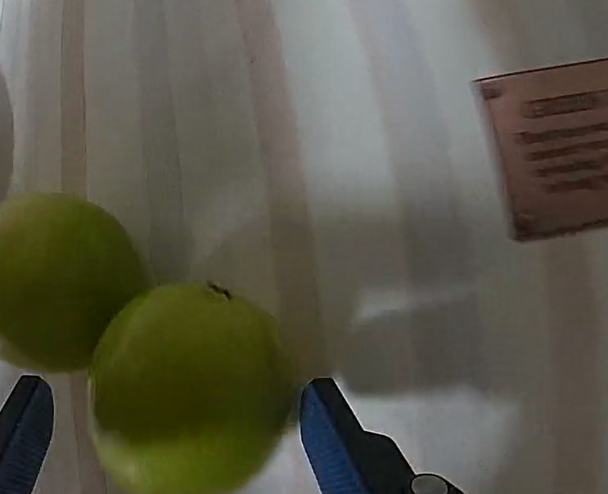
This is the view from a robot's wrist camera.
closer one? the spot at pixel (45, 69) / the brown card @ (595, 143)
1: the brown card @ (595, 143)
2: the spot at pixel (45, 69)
1
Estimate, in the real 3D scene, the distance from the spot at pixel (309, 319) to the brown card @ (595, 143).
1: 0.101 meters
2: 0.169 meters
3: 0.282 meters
1
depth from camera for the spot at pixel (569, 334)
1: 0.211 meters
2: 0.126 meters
2
